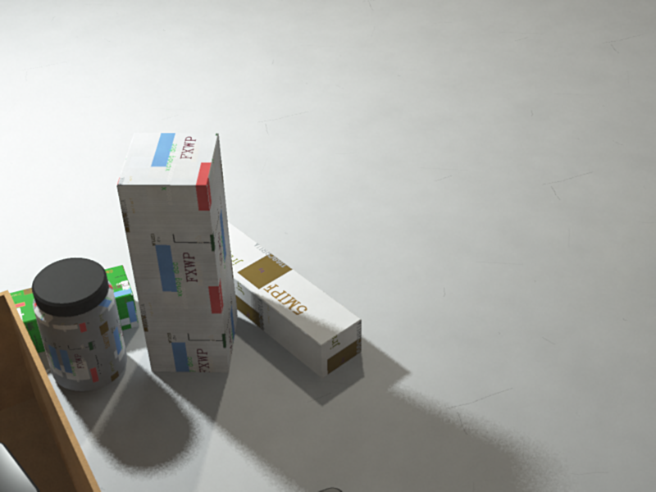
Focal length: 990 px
Input: What's the distance from my viewpoint to the box at (292, 307)?
Output: 85.8 centimeters.
Input: Straight-line distance, pixel (316, 256) to the jar at (79, 324)?
Output: 26.9 centimeters.
Input: Need to know the nearer one: pixel (114, 258) or pixel (183, 445).
Output: Pixel (183, 445).
Input: What distance separates the jar at (79, 324) from the camera?
Output: 78.7 centimeters.
